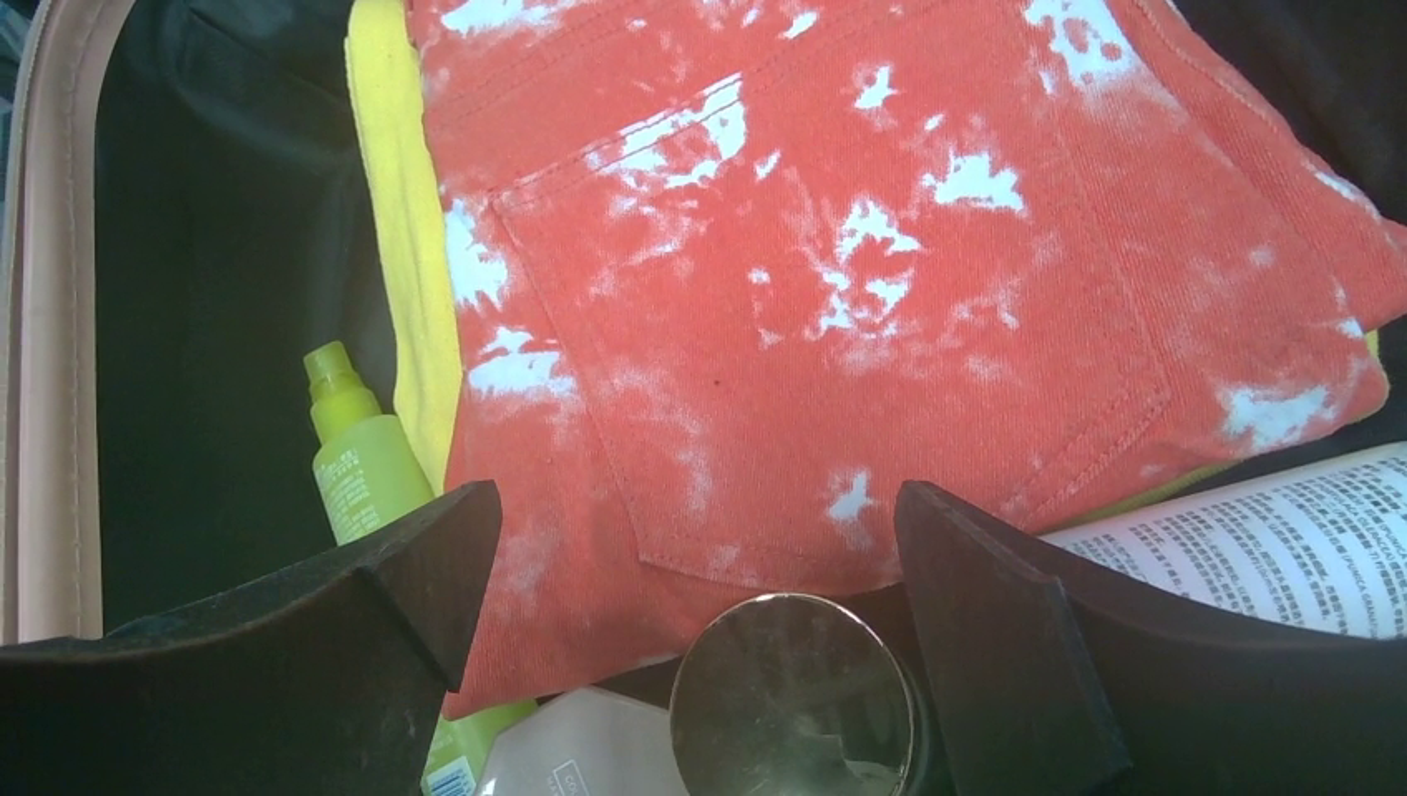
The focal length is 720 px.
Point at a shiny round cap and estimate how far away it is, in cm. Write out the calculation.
Location: (793, 713)
Endpoints: (672, 694), (911, 694)
Size in the image = 911 - 672 = 239 px
Real size ≈ 5.4 cm
Depth = focal length × real size / size in the image = 720 × 5.4 / 239 = 16.3 cm
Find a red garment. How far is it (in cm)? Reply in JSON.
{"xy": [876, 244], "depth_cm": 18.8}
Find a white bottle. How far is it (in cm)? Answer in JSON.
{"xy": [1276, 548], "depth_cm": 14.4}
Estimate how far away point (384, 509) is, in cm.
23.4
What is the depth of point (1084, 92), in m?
0.181
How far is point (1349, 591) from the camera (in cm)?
13.9
